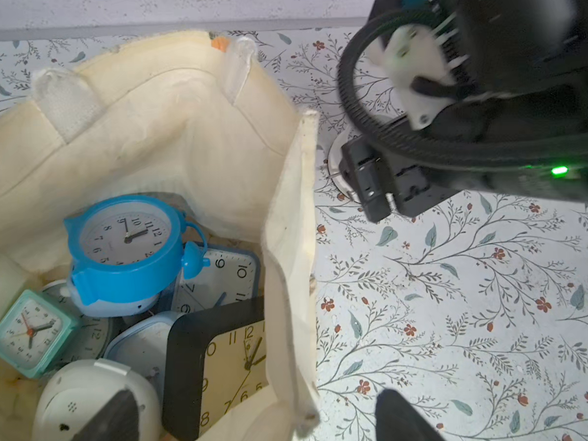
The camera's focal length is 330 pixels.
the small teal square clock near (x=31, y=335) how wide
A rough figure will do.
6 centimetres
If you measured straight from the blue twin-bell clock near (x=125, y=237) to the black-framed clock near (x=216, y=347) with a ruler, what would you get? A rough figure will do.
13 centimetres
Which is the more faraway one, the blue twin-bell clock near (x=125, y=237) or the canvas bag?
the blue twin-bell clock
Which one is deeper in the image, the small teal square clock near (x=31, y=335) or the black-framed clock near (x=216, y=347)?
the small teal square clock
